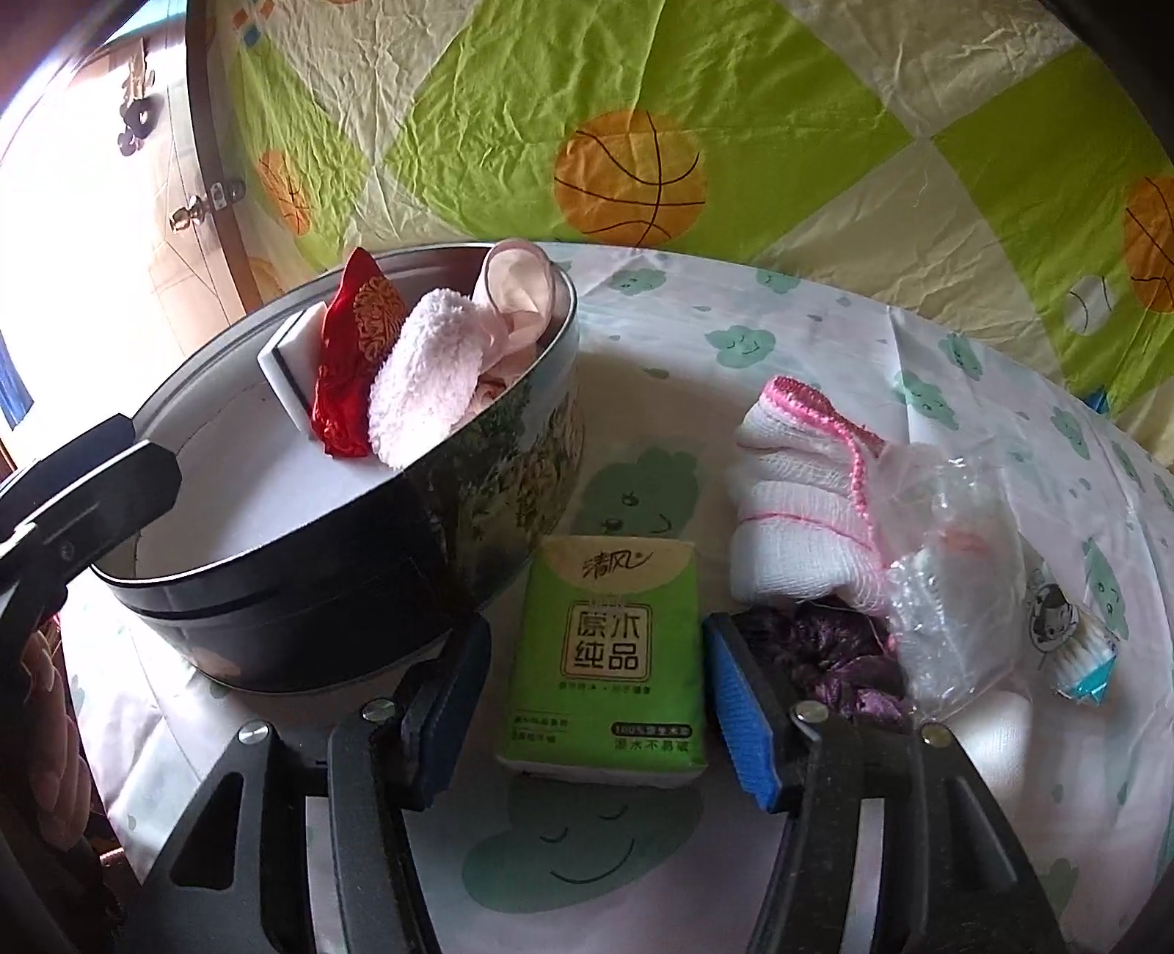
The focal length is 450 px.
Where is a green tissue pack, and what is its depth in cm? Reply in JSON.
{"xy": [605, 700], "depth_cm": 9.9}
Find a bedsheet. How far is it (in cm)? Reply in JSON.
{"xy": [682, 339], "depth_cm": 27.0}
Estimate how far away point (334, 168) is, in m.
0.40
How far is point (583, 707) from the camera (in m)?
0.10
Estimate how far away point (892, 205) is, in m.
0.25
